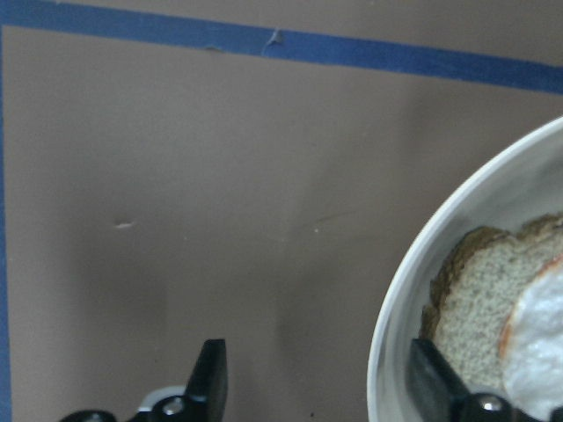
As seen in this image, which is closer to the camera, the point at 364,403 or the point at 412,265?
the point at 412,265

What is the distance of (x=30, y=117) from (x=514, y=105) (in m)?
0.179

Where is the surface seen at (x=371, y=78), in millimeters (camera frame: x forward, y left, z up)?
(149, -32, 49)

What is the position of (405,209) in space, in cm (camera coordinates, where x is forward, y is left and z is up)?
(15.9, -4.8, 0.1)

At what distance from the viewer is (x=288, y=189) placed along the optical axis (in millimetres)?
157

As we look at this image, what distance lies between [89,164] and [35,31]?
4.9cm

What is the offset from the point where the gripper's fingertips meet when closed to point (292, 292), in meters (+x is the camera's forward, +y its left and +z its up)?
(0.007, 0.009, 0.025)

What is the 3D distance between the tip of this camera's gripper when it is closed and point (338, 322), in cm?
1.8

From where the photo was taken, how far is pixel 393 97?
15.0 cm

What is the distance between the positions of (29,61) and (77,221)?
0.197 feet

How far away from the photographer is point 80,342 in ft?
0.561

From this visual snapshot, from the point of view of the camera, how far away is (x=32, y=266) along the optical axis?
163mm

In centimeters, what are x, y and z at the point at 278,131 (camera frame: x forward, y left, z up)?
(15.2, 0.2, 3.0)

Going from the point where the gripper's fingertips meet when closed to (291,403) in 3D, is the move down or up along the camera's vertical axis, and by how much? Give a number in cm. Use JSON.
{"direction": "down", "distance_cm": 2.6}

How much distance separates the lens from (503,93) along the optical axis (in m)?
0.150

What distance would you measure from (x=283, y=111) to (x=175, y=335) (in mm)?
102

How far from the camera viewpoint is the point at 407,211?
0.160 m

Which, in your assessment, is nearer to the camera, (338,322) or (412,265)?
(412,265)

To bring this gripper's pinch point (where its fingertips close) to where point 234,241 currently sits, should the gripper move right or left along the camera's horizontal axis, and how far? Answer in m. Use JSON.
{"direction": "left", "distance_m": 0.032}

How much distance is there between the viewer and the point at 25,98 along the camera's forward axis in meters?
0.148

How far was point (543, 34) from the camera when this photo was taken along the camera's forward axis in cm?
14.6

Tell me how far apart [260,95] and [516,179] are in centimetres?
10.0

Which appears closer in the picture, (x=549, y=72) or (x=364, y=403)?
(x=549, y=72)

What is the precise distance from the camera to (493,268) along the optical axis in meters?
0.146
